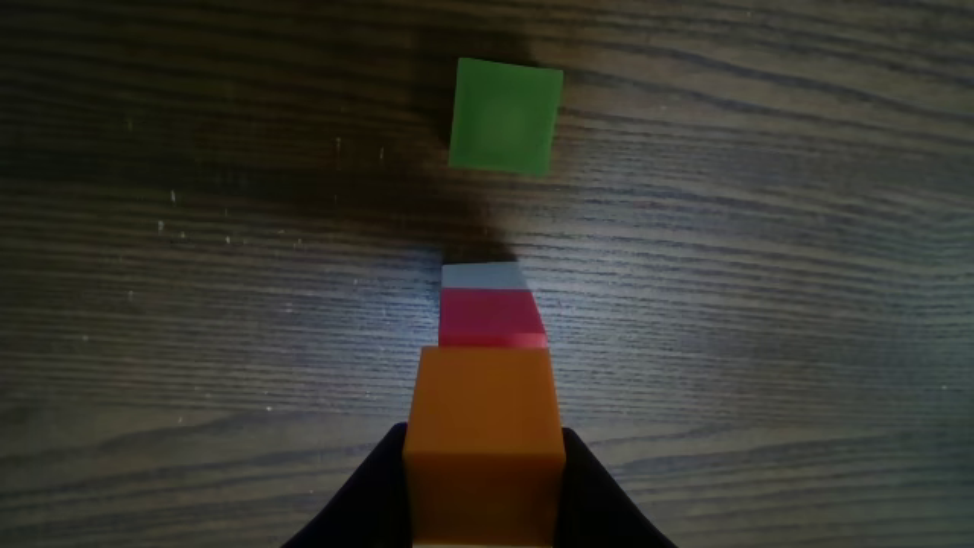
Operator: At which pixel can you see the table, and how far away, in centimeters? Answer unknown if you can't see it.
Robot: column 763, row 306, 17.5 cm
Operator: Does the photo show a loose cube? Return a boolean.
Robot: true
Operator: Give a pixel on a red cube, and its distance along the optical axis in centimeters. Answer unknown if you can't see it.
Robot: column 490, row 317, 11.8 cm
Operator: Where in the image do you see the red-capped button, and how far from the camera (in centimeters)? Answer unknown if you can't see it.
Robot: unknown
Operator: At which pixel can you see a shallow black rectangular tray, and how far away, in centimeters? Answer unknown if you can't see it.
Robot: unknown
Operator: Point to an orange cube. Answer unknown if you can't see it.
Robot: column 484, row 408
